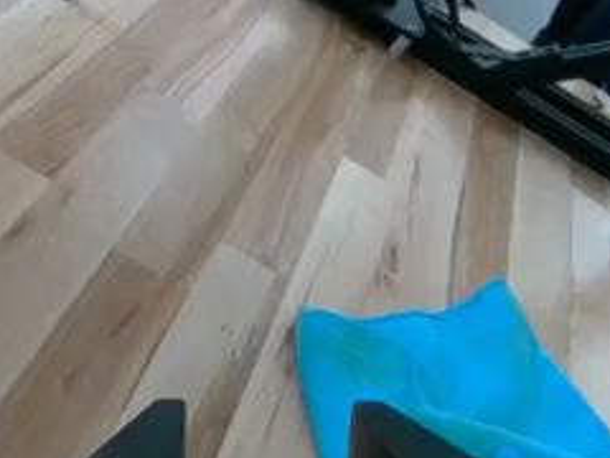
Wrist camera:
Camera-to-point column 387, row 311 range in millimetres? Leave out the unit. -> 475
Checking: how far is point column 448, row 309 from point column 235, row 72 in millimetres? Leave out the unit. -> 217
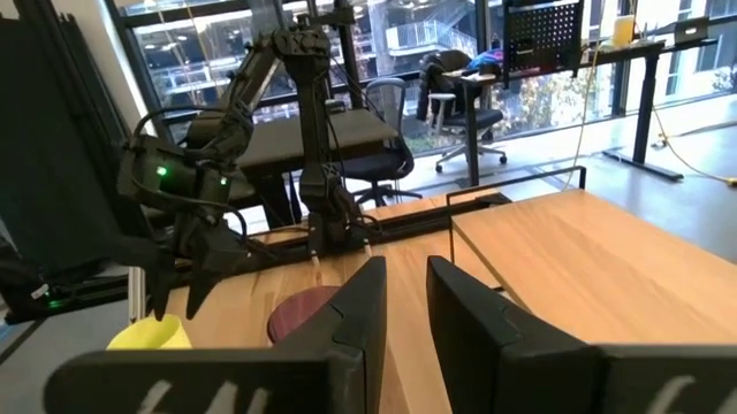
Camera-to-point column 648, row 96 range in millimetres? Leave out the unit. -> 2809
Checking: how far is point column 9, row 176 from point column 648, row 96 in millimetres? Leave out the unit. -> 4483
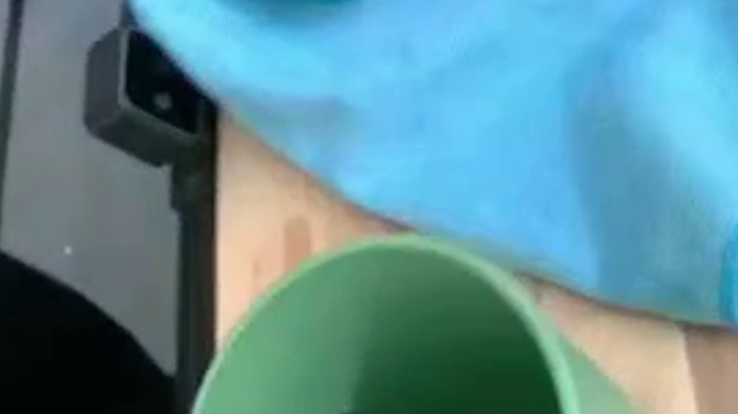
Camera-to-point column 366, row 264 range in millimetres? Leave out the unit. -> 176
Checking: how far is point column 366, row 264 from point column 519, row 198 in millimetres? Leave out the unit. -> 126
